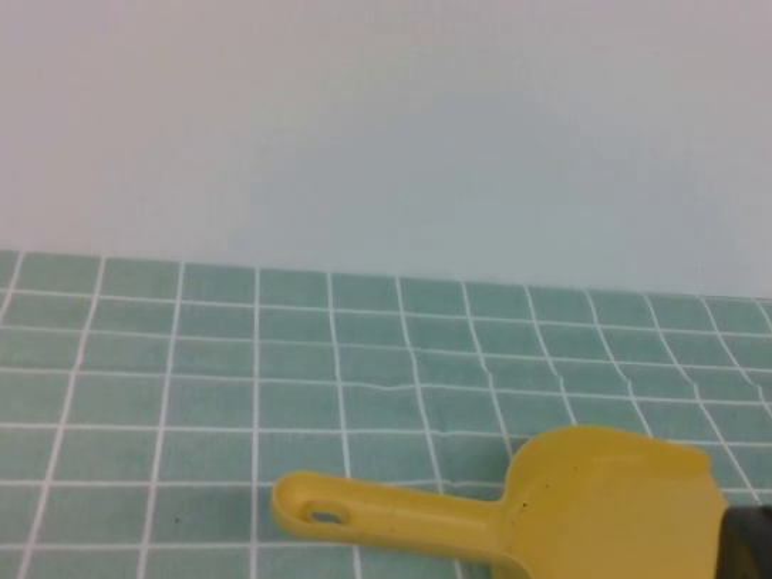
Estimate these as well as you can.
Quick check: width of the handle located at (314,505)? Around 26 mm
Measure longest side of the handle located at (314,505). Around 105 mm
Estimate the distance between the camera and the handle located at (314,505). Around 374 mm
